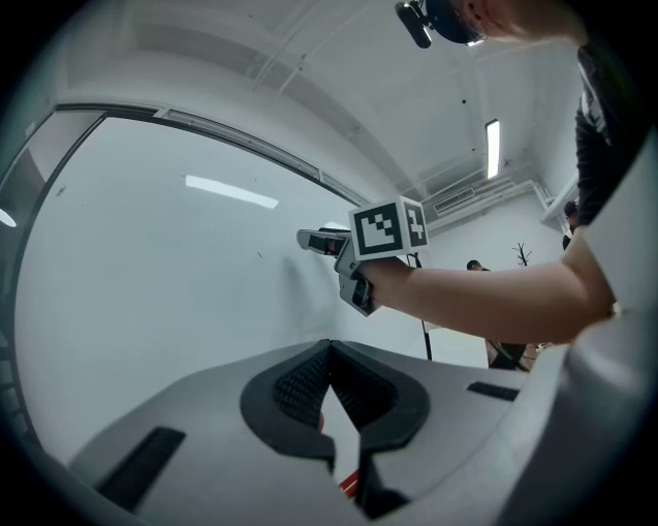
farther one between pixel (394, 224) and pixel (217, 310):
Pixel (217, 310)
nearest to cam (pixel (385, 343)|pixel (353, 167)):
Pixel (385, 343)
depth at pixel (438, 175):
247.7 centimetres
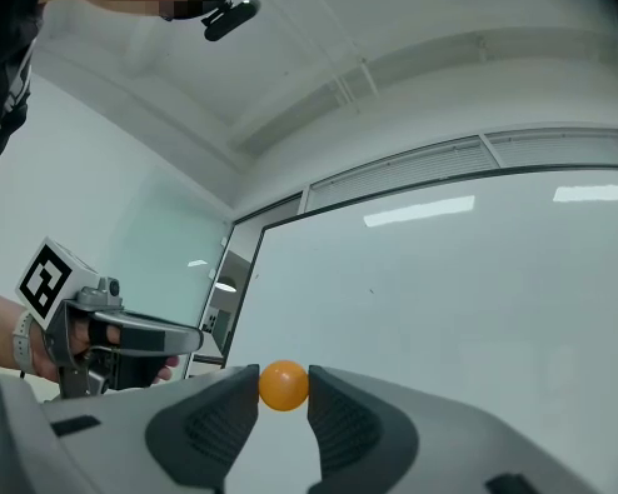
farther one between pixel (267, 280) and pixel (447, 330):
Pixel (267, 280)
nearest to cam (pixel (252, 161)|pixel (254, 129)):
Pixel (254, 129)
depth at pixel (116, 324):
10.4 centimetres
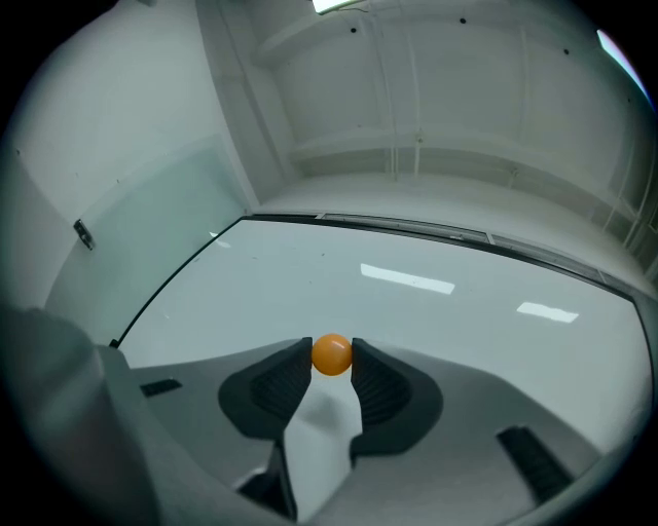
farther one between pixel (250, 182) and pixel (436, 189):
Pixel (250, 182)
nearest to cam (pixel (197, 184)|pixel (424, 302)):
Pixel (424, 302)
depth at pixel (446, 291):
15.7 centimetres
